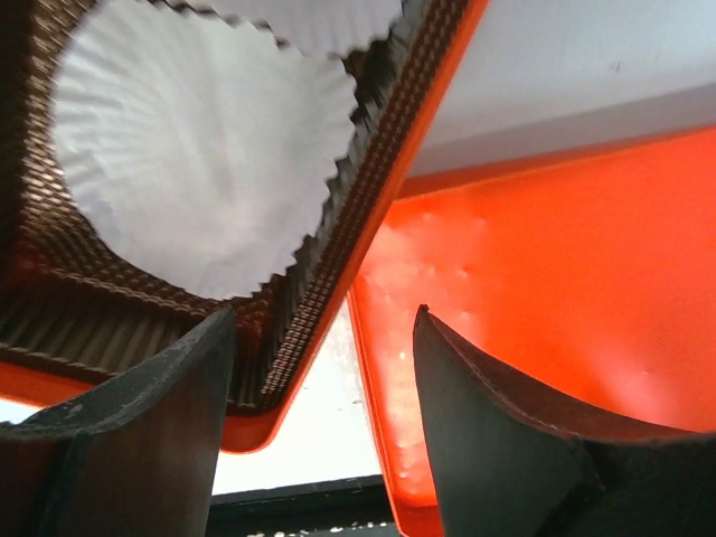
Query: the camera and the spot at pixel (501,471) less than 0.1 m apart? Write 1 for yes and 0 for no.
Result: 1
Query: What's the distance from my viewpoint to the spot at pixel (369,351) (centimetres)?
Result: I'd estimate 21 cm.
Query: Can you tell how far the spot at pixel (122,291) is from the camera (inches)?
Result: About 7 in.
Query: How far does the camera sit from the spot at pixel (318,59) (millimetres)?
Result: Looks like 145 mm.
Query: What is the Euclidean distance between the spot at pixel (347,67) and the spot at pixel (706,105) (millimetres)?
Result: It's about 116 mm.
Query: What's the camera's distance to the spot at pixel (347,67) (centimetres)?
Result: Its depth is about 15 cm.
